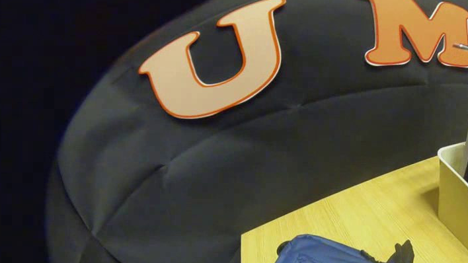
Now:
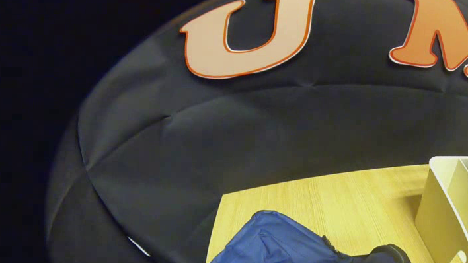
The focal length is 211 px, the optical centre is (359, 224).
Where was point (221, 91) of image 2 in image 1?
[210, 129]
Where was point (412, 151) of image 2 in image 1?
[416, 149]
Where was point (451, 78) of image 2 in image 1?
[429, 69]
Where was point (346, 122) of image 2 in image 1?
[343, 135]
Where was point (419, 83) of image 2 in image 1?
[402, 81]
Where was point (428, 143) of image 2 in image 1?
[429, 137]
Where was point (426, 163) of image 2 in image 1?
[433, 156]
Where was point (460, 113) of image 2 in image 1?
[447, 101]
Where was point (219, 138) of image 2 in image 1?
[223, 177]
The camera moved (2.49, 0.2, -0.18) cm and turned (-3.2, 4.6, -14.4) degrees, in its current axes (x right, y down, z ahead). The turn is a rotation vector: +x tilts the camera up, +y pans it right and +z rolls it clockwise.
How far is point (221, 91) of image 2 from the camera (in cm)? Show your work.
Match in image 1: (210, 129)
Lens distortion: too large to triangulate
Estimated depth ≈ 29.2 cm
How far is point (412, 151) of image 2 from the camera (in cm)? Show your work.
Match in image 1: (416, 149)
Lens distortion: too large to triangulate
Estimated depth ≈ 62.1 cm
